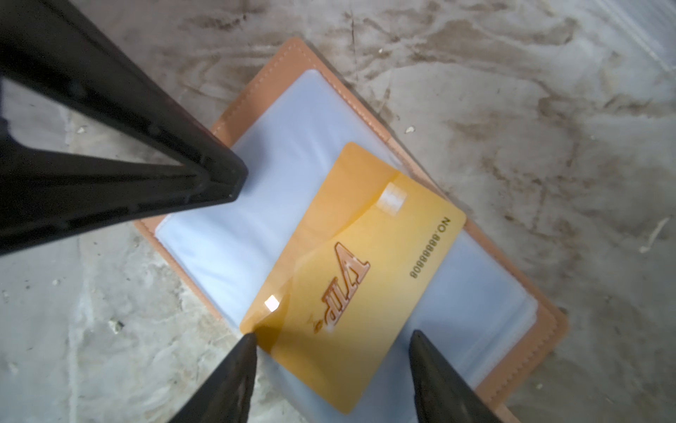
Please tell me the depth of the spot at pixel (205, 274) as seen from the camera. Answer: Approximately 3.9 inches.
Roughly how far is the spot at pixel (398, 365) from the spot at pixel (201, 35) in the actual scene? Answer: It comes to 6.4 inches.
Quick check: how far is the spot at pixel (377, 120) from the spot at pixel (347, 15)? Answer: Somewhere around 1.9 inches.
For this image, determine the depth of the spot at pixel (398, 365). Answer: 3.7 inches, roughly.
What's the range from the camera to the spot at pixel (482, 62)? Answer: 4.2 inches from the camera.
